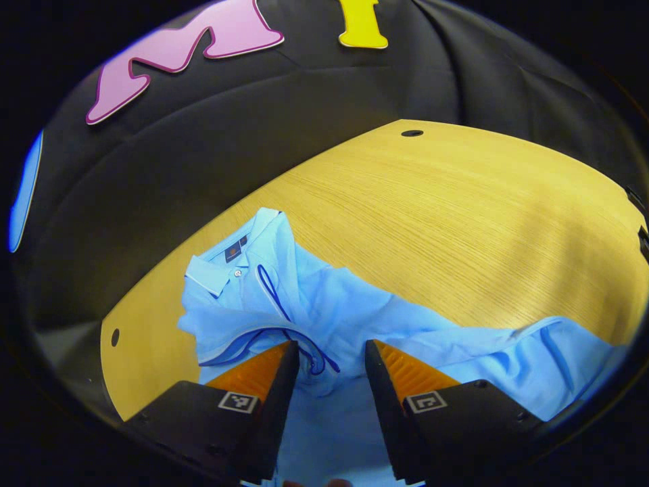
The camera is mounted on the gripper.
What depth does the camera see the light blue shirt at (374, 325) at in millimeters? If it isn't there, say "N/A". 143 millimeters
